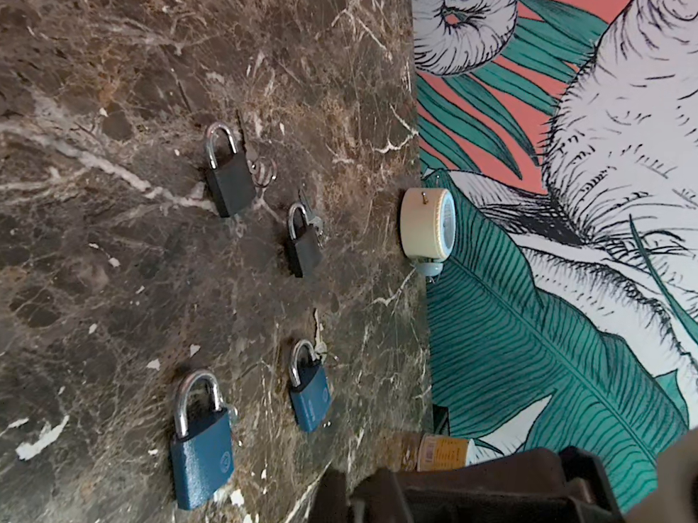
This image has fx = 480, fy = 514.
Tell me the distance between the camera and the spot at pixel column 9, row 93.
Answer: 181 mm from the camera.
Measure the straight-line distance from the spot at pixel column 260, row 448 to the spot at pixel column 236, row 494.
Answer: 31 mm
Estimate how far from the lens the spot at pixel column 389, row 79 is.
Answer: The camera is 560 mm from the spot at pixel column 389, row 79.
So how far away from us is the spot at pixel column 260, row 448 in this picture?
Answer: 332 mm.
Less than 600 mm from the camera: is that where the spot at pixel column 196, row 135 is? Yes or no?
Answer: Yes.
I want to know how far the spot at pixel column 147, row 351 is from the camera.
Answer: I'd estimate 245 mm.
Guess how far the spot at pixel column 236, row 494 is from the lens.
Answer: I'd say 309 mm.
